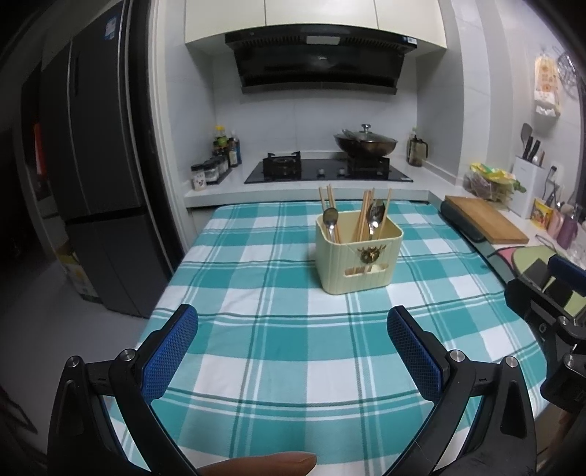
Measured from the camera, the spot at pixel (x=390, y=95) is 1.082 metres away.
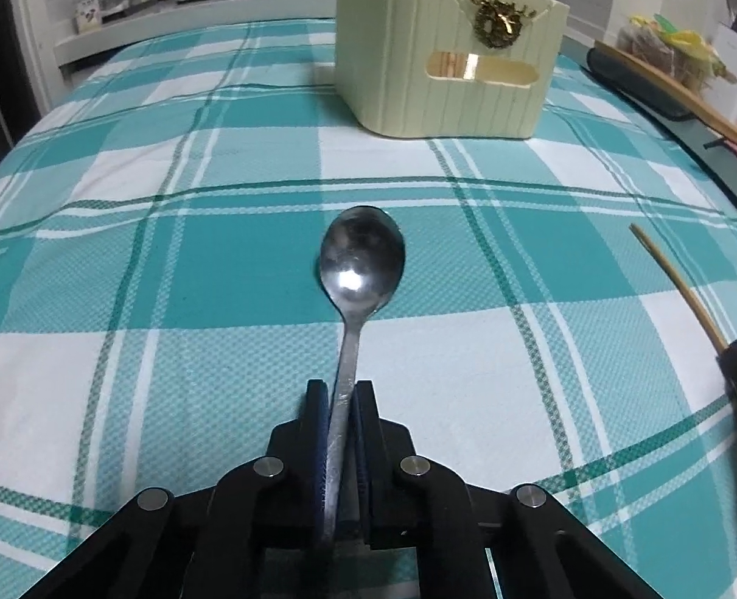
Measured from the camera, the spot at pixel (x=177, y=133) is 0.241 metres away.
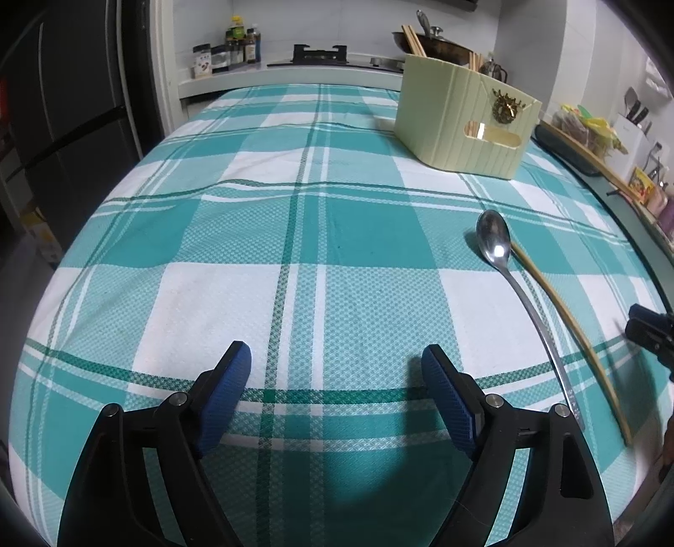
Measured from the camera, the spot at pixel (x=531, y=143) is 0.496 metres away.
